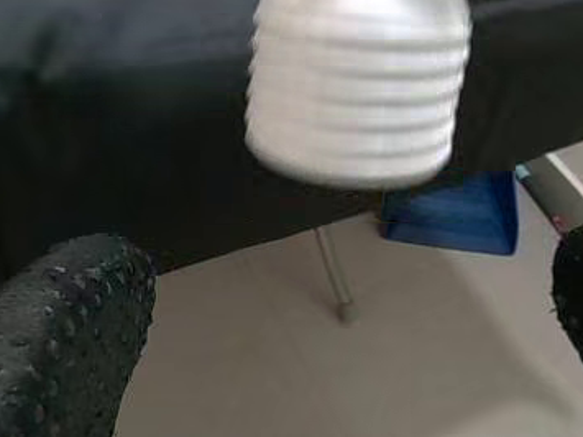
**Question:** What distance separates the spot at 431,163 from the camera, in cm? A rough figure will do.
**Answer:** 16 cm

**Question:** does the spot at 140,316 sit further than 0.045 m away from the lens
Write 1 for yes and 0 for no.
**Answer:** 1

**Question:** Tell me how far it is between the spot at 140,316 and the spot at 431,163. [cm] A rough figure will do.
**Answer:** 8 cm

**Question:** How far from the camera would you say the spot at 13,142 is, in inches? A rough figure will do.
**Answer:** 9 in

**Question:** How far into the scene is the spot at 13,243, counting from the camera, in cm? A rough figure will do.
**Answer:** 25 cm

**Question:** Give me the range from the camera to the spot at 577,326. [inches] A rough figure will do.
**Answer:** 4 in

